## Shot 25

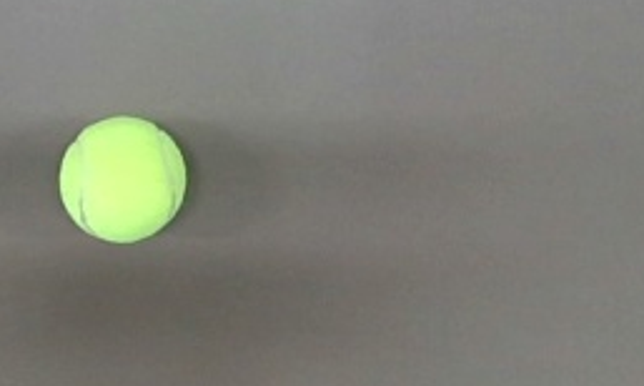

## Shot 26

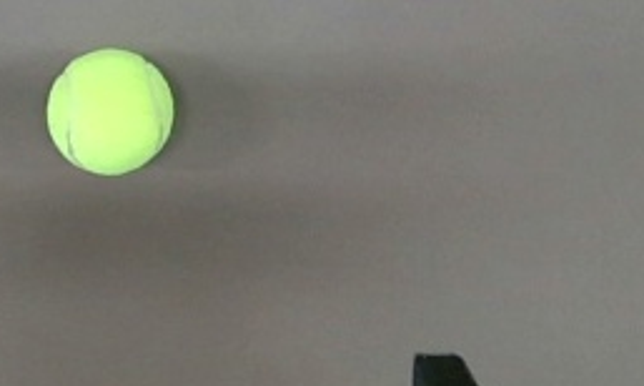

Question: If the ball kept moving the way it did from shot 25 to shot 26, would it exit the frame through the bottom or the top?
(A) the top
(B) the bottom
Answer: A

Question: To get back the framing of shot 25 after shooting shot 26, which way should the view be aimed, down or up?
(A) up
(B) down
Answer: A

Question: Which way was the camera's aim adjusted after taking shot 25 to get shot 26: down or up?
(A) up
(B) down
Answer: B

